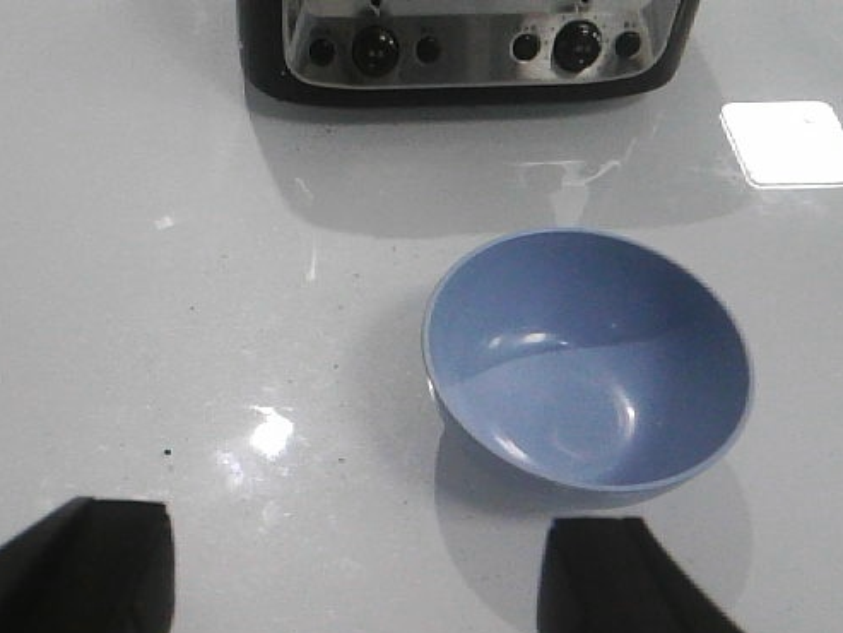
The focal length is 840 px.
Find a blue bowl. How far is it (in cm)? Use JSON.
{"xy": [580, 354], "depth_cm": 40.5}
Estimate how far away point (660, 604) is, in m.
0.092
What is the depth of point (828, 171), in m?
0.495
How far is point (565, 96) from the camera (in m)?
0.503
